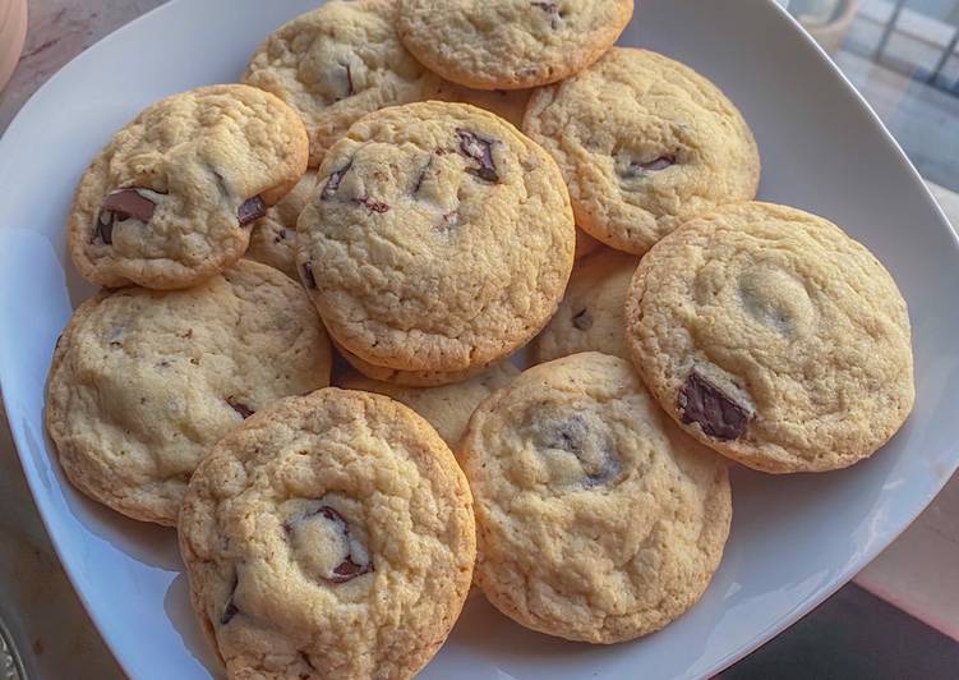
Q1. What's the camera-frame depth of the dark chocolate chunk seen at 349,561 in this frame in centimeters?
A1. About 32.7 centimeters.

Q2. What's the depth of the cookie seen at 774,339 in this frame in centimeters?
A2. About 35.2 centimeters.

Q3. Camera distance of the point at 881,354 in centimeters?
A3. About 36.0 centimeters.

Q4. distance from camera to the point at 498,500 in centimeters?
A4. About 34.4 centimeters.

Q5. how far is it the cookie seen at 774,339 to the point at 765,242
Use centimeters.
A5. About 3.0 centimeters.

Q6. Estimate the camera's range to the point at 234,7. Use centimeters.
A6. About 42.5 centimeters.

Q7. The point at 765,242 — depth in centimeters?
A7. About 36.9 centimeters.

